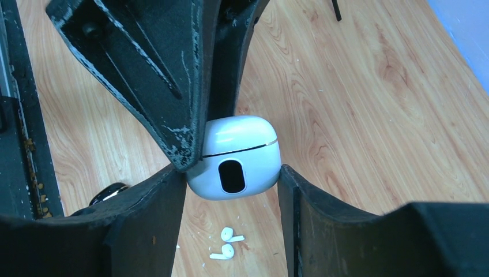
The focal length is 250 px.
Of the seated white earbud at <228, 250> and the white charging case, the shallower in depth is the white charging case.
From the image, the width of the white charging case is estimated at 4 centimetres.
